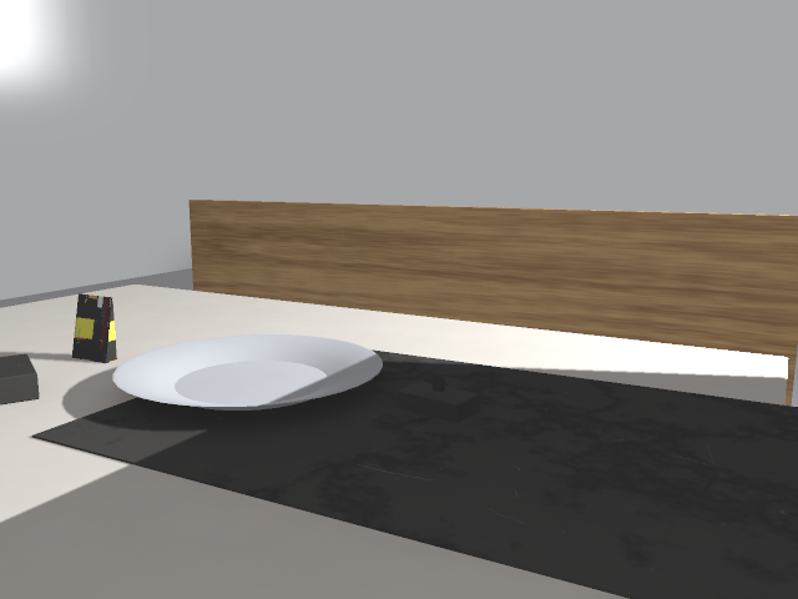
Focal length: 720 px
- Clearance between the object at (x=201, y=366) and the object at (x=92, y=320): 0.066 m
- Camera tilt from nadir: 80°
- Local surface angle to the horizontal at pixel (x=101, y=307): 77°
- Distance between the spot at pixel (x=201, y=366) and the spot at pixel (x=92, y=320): 0.147 m
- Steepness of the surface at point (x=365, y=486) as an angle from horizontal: 0°
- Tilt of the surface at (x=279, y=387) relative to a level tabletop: 0°
